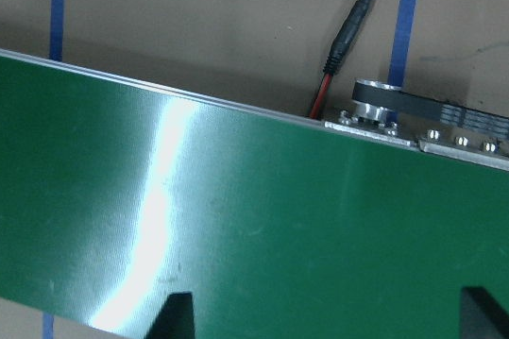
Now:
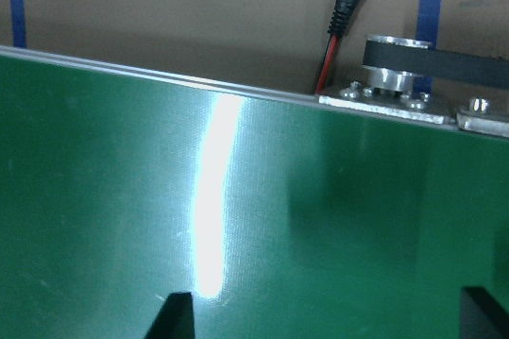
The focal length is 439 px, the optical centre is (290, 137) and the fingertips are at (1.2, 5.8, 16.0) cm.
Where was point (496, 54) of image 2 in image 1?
[444, 97]
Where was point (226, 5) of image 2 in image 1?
[242, 42]
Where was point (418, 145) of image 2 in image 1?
[390, 161]
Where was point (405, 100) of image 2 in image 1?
[382, 127]
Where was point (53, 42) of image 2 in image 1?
[86, 58]
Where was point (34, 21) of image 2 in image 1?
[72, 40]
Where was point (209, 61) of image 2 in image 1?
[224, 85]
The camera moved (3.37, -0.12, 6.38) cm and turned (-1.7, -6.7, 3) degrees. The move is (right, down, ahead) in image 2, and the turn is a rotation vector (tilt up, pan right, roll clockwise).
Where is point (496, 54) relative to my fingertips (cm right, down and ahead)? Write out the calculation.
Match in image 1: (444, 97)
Lens distortion: small
With the camera's turn undone = (444, 97) rotated by (1.7, 6.7, -3) degrees = (502, 72)
Shift in y = 72 − 54 = 18 px
Pixels from centre = 72 − 137 = -65 px
Depth = (focal length × move down − pixels from centre × move ahead) / shift = (439 × (-0.12) − (-65) × 6.38) / 18 = (-52.68 − (-414.7)) / 18 = 362.02 / 18 = 20.1 cm
Right of the camera = (x − centre x) × depth / focal length = (496 − 290) × 20.1 / 439 = 9.4 cm
Down from the camera = (y − centre y) × depth / focal length = (54 − 137) × 20.1 / 439 = -3.8 cm
From the fingertips = (right, down, depth) − fingertips = (9.4, -3.8, 20.1) − (1.2, 5.8, 16.0) = (8.2, -9.6, 4.1) cm
Between the fingers? no
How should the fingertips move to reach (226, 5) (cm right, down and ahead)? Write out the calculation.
Match in image 1: (242, 42)
Lens distortion: small
With the camera's turn undone = (242, 42) rotated by (1.7, 6.7, -3) degrees = (288, 30)
Shift in x = 288 − 226 = 62 px
Pixels from centre = 288 − 290 = -2 px
Depth = (focal length × move right − pixels from centre × move ahead) / shift = (439 × 3.37 − (-2) × 6.38) / 62 = (1479.43 − (-12.76)) / 62 = 1492.19 / 62 = 24.1 cm
Right of the camera = (x − centre x) × depth / focal length = (226 − 290) × 24.1 / 439 = -3.5 cm
Down from the camera = (y − centre y) × depth / focal length = (5 − 137) × 24.1 / 439 = -7.2 cm
From the fingertips = (right, down, depth) − fingertips = (-3.5, -7.2, 24.1) − (1.2, 5.8, 16.0) = (-4.7, -13.0, 8.1) cm
Between the fingers? no
